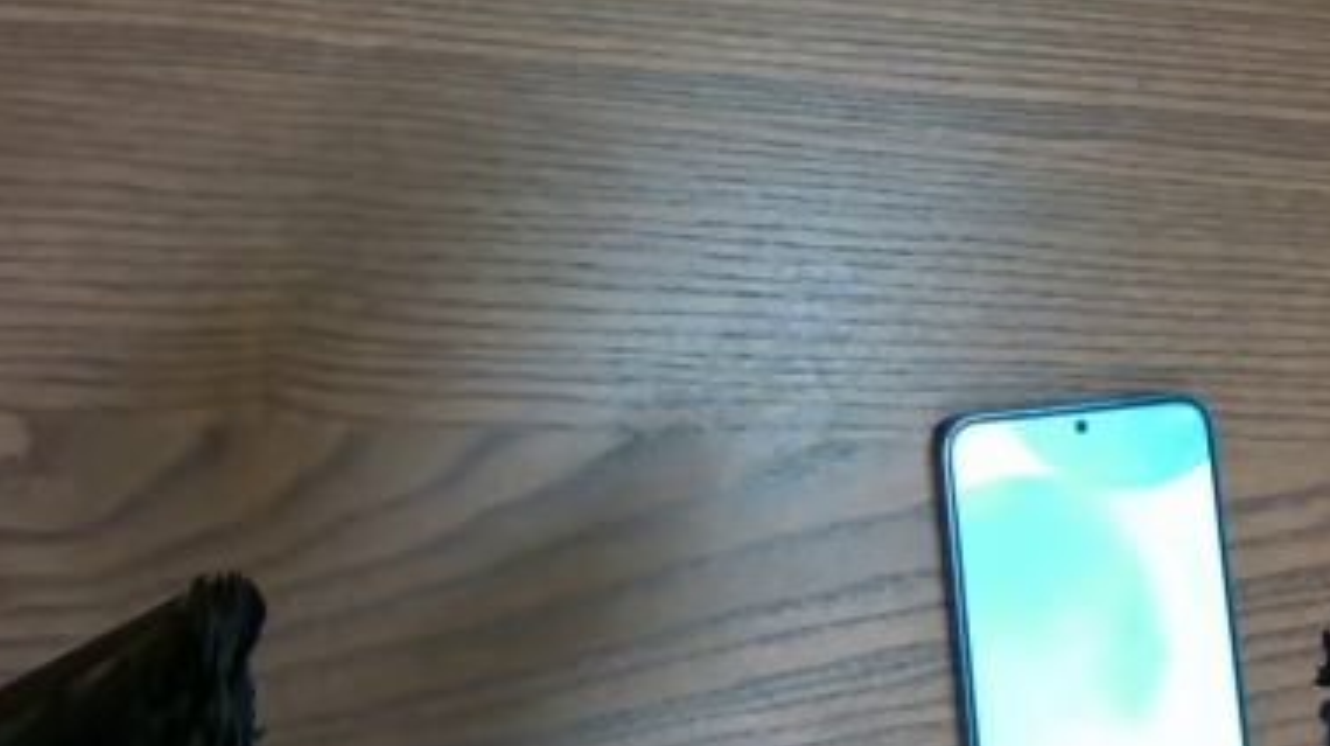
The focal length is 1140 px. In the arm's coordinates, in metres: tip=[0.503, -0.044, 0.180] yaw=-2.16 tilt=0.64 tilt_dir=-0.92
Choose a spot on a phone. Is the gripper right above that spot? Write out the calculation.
Phone: at (1093, 607)
Spot straight below the gripper: (618, 506)
Offset right in the picture ≈ 0.118 m
Offset up in the picture ≈ -0.026 m
Picture right, in the arm's axes = (cos(yaw), sin(yaw)) = (cos(-2.16), sin(-2.16)) = (-0.556, -0.831)
Picture up, in the arm's axes = (-sin(yaw), cos(yaw)) = (0.831, -0.556)
Move = offset right · picture right + offset up · picture up = 0.118 · (-0.556, -0.831) + (-0.026) · (0.831, -0.556) = (-0.087, -0.084) m
Goal = tip + move = (0.503, -0.044) + (-0.087, -0.084) = (0.416, -0.128) m
Distance to move = √((-0.087)² + (-0.084)²) = 0.121 m
Lined up (within 0.02 m)? 0.121 ≥ 0.02, so no
